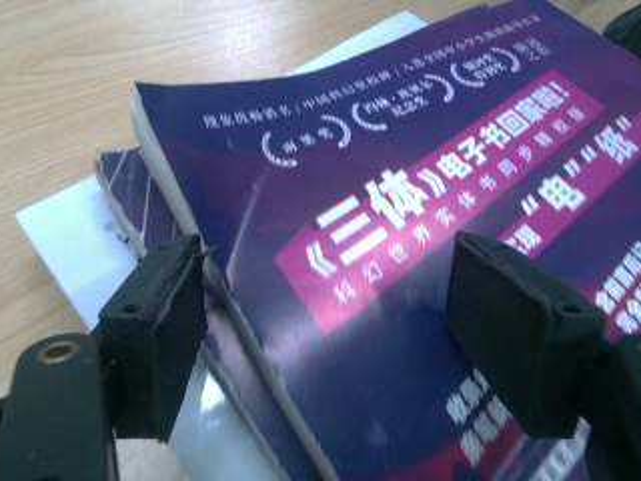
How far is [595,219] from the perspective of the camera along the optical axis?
0.126 m

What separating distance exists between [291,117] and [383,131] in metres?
0.029

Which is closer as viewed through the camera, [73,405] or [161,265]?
[73,405]

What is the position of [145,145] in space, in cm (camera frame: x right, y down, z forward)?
(-4.8, -2.6, 11.4)

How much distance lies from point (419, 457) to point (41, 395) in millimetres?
66

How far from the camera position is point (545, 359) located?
6.9cm

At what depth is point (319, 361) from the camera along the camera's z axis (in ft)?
0.290

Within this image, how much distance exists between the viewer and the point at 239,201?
10.4 centimetres

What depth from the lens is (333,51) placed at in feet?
0.600

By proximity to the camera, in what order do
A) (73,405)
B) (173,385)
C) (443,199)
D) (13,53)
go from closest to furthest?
(73,405) < (173,385) < (443,199) < (13,53)

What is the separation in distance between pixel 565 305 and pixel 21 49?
0.765 feet

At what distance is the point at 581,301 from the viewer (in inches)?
2.77

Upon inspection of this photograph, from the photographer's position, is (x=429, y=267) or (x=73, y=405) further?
(x=429, y=267)

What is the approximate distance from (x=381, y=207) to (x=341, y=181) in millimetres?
13

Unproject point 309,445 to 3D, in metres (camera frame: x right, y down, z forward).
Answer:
(-0.002, 0.040, 0.084)

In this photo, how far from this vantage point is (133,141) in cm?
16.8

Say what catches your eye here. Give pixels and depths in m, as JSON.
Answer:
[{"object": "white sheet", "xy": [71, 241], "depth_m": 0.120}, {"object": "book", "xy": [415, 201], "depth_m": 0.117}]

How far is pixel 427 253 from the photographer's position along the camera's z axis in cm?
10.5
